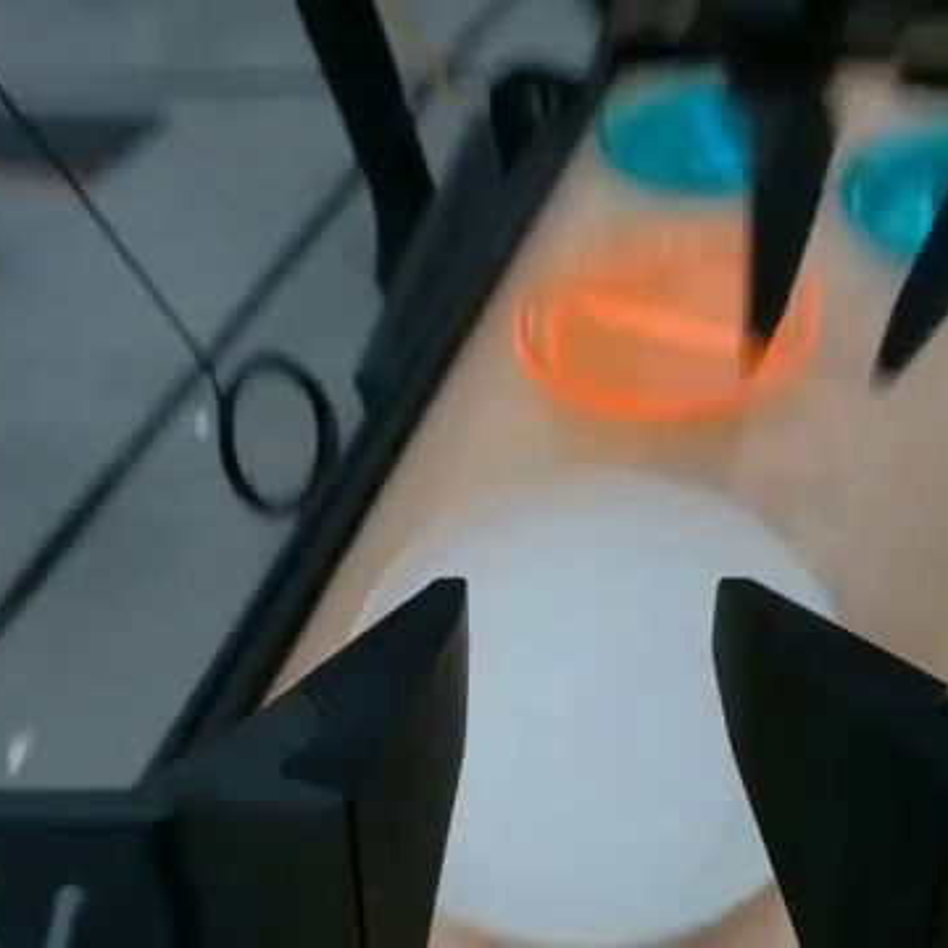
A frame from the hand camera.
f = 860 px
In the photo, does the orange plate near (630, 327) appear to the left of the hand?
No
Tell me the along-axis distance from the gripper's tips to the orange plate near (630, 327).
37.0 cm
